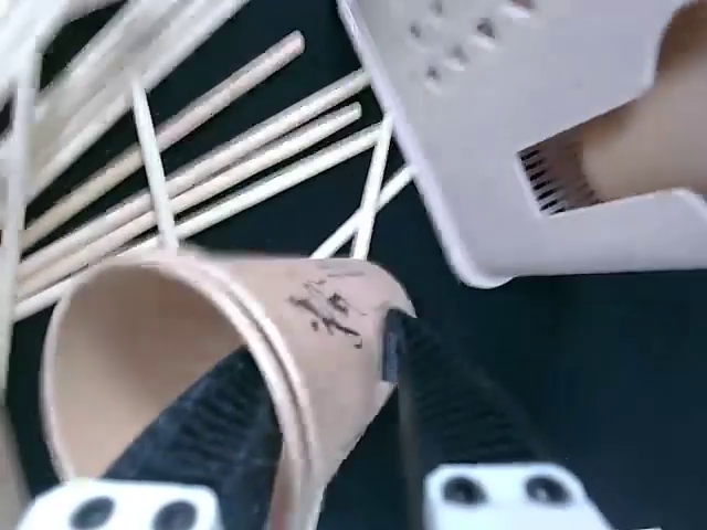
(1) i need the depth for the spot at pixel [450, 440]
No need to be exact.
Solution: ~9 cm.
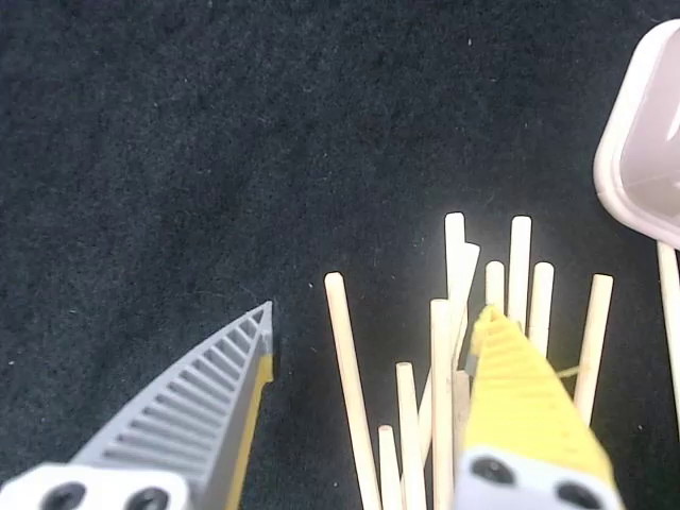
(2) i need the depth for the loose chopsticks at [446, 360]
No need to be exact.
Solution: ~15 cm.
